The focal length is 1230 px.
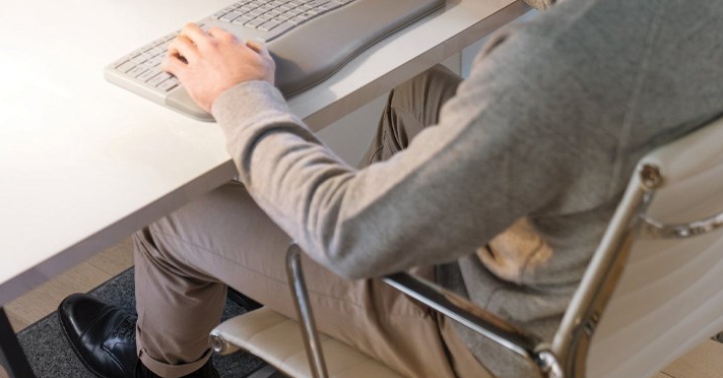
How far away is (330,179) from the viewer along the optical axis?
1.25m

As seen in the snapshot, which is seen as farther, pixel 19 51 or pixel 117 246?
pixel 117 246

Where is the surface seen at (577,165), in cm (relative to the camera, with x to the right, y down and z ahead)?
(20, -2, 111)

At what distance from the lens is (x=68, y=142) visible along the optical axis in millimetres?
1394

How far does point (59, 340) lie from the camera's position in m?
2.25

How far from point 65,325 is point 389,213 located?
114 cm

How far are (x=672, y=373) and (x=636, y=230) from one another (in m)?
1.18

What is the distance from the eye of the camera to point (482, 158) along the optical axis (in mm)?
1103

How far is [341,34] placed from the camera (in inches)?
62.0

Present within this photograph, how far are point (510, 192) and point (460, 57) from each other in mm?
1170

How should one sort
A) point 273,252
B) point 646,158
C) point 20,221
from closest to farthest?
point 646,158 → point 20,221 → point 273,252

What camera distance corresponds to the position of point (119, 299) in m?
2.32

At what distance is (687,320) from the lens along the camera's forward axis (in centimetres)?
135

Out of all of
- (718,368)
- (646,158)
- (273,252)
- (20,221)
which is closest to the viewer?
(646,158)

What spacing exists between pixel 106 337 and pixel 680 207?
49.1 inches

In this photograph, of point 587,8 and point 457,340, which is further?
point 457,340

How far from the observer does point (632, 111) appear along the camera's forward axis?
43.0 inches

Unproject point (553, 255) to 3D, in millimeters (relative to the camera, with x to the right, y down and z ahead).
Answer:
(192, 67, 1227)

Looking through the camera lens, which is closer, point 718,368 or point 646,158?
point 646,158

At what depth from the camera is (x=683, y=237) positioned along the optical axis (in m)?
1.10

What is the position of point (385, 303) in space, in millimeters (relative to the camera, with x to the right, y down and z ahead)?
(28, 133, 1434)

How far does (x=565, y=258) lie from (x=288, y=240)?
395 millimetres

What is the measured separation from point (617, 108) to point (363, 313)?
463 millimetres
